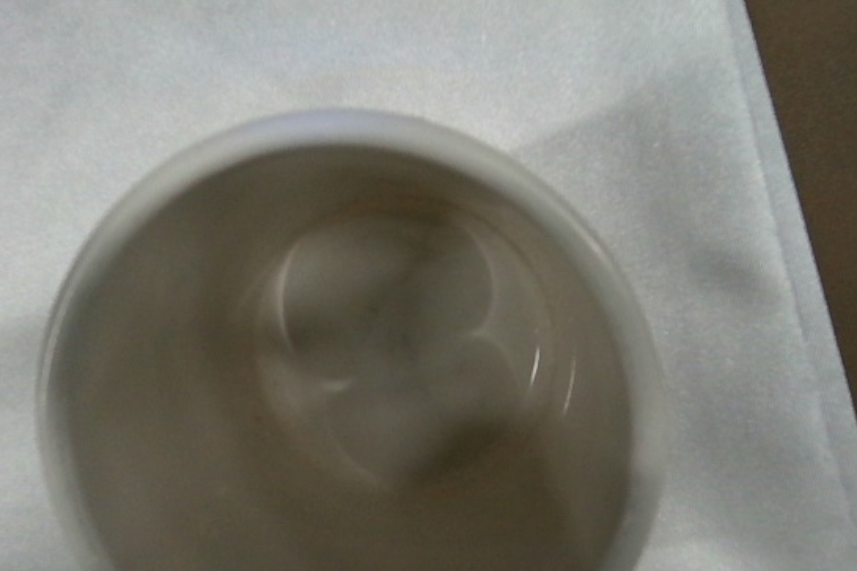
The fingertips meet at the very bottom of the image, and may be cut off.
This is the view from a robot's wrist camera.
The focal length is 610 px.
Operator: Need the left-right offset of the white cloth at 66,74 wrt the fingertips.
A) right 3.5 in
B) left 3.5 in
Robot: B
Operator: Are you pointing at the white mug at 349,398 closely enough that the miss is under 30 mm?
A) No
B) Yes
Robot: A
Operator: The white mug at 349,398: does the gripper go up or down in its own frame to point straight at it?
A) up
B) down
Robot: A
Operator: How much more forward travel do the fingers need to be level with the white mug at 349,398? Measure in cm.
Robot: 0.7 cm.
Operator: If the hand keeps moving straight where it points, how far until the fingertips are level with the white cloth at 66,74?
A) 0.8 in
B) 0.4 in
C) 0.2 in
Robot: A
